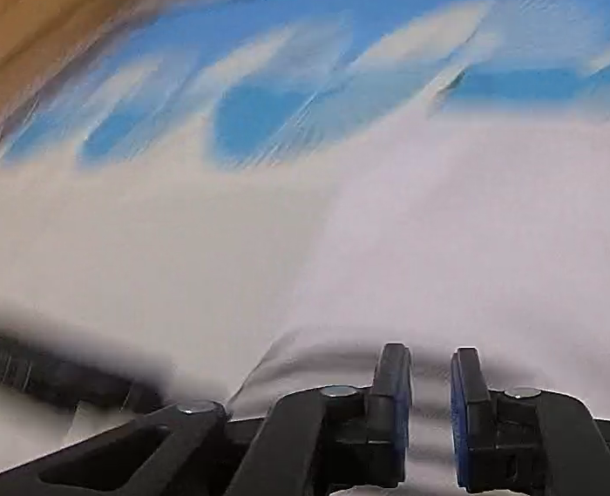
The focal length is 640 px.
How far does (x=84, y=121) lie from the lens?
104.5 centimetres

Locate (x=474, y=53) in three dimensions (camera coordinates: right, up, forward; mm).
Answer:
(167, 196, 621)

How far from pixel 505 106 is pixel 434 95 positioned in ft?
0.28

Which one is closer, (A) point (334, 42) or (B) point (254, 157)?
(B) point (254, 157)

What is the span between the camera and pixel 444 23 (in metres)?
0.71

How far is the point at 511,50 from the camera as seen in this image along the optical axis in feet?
1.96

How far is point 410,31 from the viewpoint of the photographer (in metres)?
0.73

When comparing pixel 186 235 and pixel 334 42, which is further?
pixel 334 42

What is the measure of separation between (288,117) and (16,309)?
1.202ft

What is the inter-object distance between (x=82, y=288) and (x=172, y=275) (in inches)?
4.89

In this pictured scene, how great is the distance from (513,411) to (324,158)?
1.691 feet

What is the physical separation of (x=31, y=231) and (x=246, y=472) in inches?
31.89

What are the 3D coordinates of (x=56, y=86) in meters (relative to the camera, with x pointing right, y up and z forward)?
(-0.563, 0.342, 1.350)

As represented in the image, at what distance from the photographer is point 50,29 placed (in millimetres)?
1411

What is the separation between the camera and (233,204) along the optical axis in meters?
0.61

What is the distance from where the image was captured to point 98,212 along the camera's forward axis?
2.443ft

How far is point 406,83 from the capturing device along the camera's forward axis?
2.088 feet

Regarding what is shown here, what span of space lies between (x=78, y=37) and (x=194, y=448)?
158.2 centimetres

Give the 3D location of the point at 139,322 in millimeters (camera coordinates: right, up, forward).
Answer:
(-139, -62, 535)

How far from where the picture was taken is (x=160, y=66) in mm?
1076
